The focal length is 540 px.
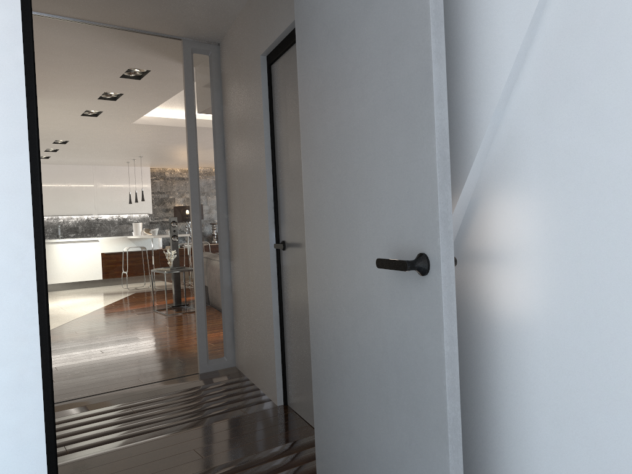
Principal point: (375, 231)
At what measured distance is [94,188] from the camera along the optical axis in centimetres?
1128

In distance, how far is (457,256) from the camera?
1.58 meters

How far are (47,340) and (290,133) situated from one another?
66.9 inches

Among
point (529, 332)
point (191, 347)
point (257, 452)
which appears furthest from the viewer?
point (191, 347)

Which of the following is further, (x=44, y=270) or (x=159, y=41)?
(x=159, y=41)

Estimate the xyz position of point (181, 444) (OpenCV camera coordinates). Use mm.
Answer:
(-979, 1074, 2736)

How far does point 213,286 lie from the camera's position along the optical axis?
4.15 meters

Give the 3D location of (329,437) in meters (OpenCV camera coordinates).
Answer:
(-0.17, 0.77, 2.04)

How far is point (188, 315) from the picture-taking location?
688cm

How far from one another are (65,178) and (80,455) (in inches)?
387

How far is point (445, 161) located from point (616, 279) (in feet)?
1.58

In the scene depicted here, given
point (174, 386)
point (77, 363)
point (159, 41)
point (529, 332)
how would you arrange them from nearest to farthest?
point (529, 332)
point (174, 386)
point (159, 41)
point (77, 363)

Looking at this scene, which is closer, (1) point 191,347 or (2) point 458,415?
(2) point 458,415

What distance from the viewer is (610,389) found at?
1126mm

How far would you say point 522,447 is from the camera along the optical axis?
1.37 metres

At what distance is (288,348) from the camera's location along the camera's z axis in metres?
3.19

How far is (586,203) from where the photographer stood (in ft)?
3.79

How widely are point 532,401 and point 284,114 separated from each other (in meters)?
2.22

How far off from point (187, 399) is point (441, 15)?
2997mm

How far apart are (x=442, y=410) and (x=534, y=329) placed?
12.1 inches

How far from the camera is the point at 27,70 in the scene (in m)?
1.58

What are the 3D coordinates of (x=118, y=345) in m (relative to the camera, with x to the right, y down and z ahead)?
(-2.46, 1.09, 5.20)

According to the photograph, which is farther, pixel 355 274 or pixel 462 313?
pixel 355 274
